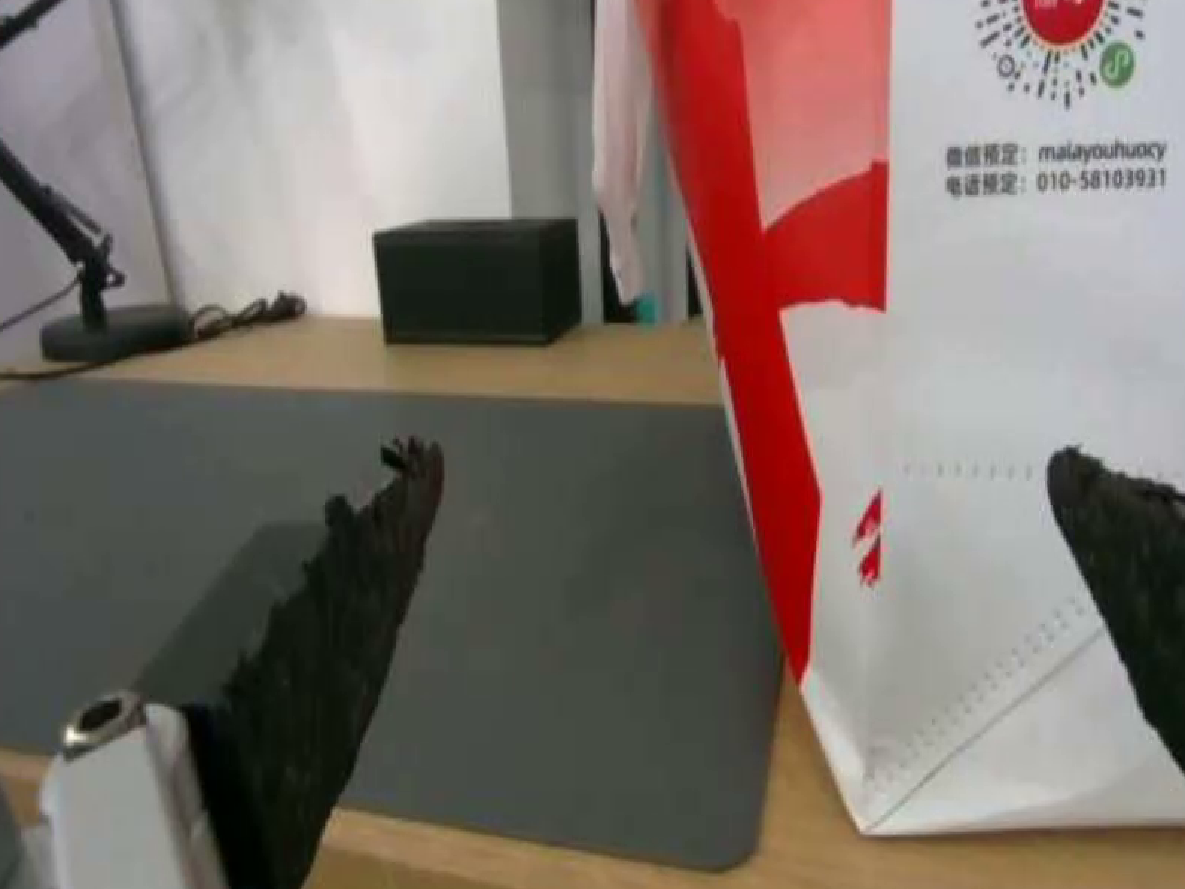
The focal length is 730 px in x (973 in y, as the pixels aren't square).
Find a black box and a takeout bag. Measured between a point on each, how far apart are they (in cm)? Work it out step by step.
Black box: at (460, 280), depth ≈ 79.5 cm
Takeout bag: at (1032, 195), depth ≈ 21.3 cm
Gap in the image plane ≈ 36.2 cm
Depth gap = 79.5 − 21.3 = 58.2 cm
Straight-line distance = √(gap in the image plane² + depth gap²) = √(36.2² + 58.2²) = 68.5 cm
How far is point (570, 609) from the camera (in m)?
0.39
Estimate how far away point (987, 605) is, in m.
0.24
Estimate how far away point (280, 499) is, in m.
0.51
